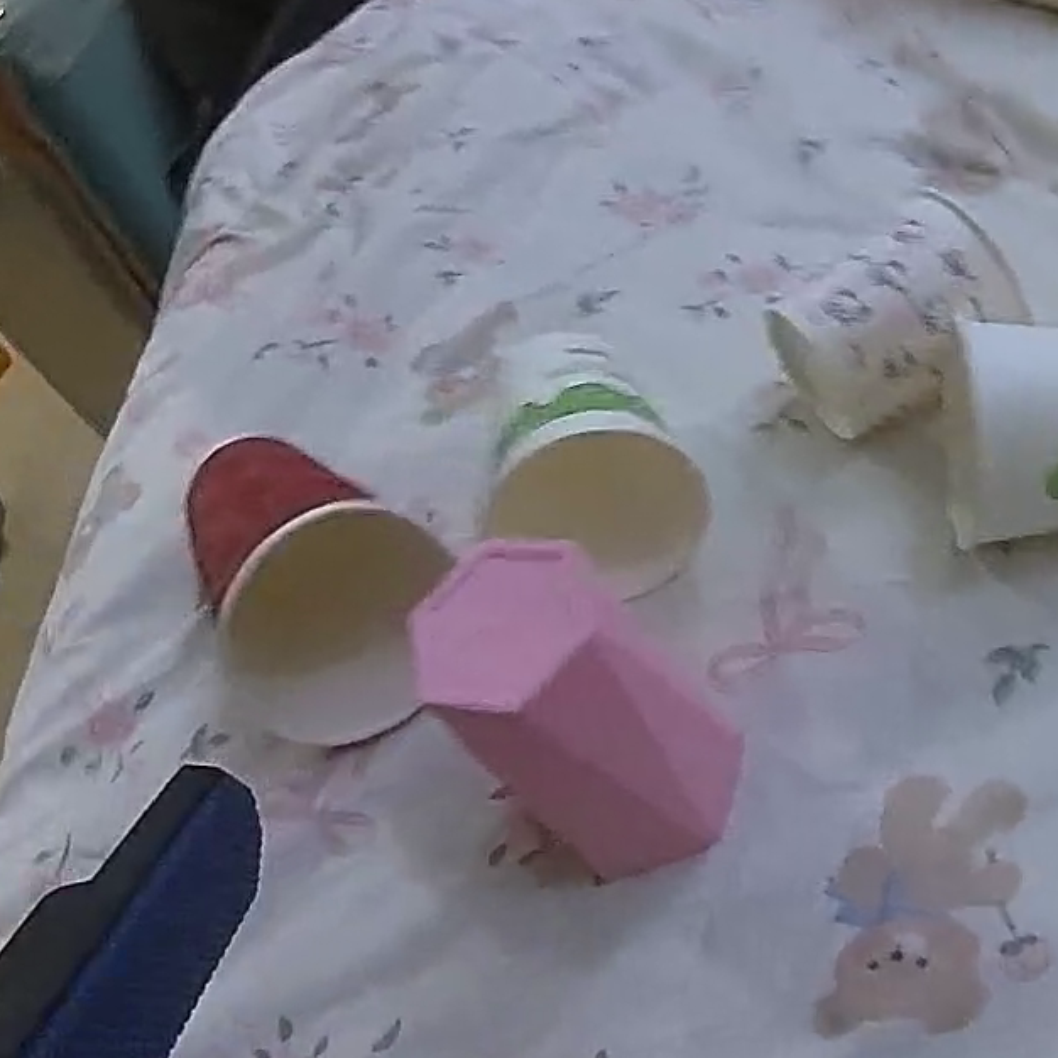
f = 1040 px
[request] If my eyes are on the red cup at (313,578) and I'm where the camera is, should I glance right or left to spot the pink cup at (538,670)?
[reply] Right.
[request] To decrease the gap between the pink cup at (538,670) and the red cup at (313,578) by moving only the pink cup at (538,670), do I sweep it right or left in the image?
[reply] Left.
